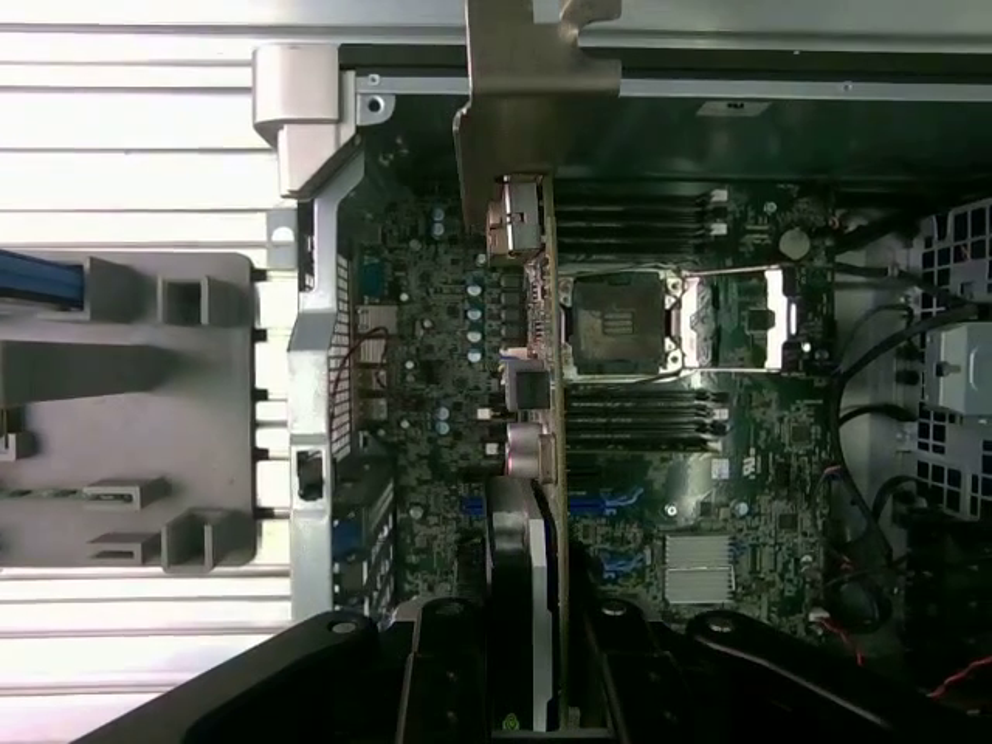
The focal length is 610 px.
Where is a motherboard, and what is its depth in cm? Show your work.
Position in the image: (687, 303)
Edges: (594, 191), (594, 557)
Apparent span = 557 - 191 = 366 px
Physical span ≈ 23.4 cm
Distance = focal length × physical span / apparent span = 610 × 23.4 / 366 = 39.0 cm
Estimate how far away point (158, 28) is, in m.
0.396
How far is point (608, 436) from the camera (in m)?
0.391
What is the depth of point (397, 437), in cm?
39.0
